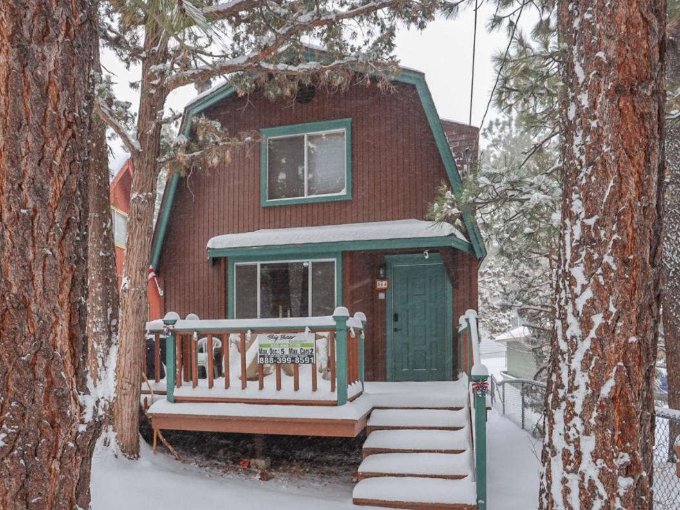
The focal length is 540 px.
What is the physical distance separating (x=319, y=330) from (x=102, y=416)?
11.3 feet

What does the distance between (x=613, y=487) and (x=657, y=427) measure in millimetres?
6664

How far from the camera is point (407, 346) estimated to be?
8.38m

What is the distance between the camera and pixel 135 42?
24.9ft

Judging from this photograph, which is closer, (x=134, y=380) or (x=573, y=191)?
(x=573, y=191)

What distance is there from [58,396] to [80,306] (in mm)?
364

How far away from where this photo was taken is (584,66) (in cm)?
262

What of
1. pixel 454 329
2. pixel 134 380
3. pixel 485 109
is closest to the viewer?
pixel 485 109

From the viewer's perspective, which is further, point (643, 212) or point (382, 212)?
point (382, 212)

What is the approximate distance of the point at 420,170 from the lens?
8298 mm

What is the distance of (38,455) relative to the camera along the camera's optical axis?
211cm

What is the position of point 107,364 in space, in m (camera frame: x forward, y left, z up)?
(6.06, 2.59, -1.22)

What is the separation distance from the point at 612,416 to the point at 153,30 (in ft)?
9.43

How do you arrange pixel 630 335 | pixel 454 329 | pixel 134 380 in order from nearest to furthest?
pixel 630 335 < pixel 134 380 < pixel 454 329

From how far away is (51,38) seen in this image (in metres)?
2.20

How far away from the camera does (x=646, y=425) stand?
244 centimetres

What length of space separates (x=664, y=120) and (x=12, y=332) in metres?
3.01

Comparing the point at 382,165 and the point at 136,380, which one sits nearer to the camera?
the point at 136,380

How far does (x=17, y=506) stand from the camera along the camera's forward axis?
207cm

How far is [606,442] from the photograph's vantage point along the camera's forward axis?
2.43 m

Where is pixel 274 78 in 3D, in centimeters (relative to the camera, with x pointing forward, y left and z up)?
(806, 97, 263)

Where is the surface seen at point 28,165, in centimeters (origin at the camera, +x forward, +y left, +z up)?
(213, 122, 35)

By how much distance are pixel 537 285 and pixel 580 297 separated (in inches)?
519
